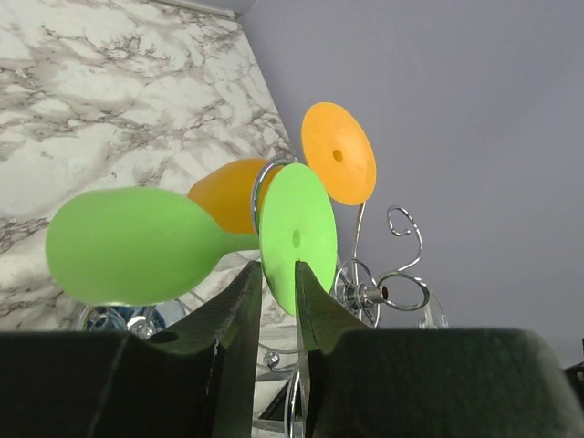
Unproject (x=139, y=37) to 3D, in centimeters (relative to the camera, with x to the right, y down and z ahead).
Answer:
(-25.4, -30.2, 57.6)

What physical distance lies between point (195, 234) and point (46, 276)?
31.8 cm

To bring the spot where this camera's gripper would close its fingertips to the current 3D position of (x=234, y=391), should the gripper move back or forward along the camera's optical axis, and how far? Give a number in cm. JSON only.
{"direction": "back", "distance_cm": 7.4}

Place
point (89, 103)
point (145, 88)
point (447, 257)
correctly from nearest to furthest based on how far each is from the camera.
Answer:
point (89, 103), point (145, 88), point (447, 257)

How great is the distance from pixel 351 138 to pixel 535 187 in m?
0.56

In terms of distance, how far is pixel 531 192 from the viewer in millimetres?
663

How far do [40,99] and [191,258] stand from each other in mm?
409

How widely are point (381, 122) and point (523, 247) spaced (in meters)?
0.38

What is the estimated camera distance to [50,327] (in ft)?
1.23

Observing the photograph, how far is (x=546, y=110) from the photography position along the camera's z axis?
24.10 inches

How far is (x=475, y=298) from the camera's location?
78.5 centimetres

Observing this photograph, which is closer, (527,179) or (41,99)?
(41,99)

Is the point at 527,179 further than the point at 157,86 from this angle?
Yes

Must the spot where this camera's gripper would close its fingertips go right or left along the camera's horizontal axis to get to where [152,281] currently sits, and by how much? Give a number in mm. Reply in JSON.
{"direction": "left", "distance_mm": 56}

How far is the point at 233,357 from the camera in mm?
73

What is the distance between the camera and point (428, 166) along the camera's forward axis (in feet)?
2.45

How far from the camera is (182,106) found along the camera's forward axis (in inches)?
23.91

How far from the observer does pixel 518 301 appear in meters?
0.74

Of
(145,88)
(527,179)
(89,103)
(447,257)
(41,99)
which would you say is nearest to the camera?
(41,99)

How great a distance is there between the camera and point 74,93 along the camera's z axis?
46.4 cm

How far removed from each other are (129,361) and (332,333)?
50mm

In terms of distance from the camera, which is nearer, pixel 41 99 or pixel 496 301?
pixel 41 99

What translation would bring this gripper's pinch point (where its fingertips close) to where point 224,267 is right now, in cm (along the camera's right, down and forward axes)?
(-10.9, 5.3, 43.4)

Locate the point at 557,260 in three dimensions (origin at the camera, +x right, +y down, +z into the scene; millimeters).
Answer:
(504, 71, 677)

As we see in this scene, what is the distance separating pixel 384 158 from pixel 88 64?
0.57 m

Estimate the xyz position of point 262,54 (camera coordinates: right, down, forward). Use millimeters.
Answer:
(-79, -408, 859)

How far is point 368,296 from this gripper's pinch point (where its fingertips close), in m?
0.12
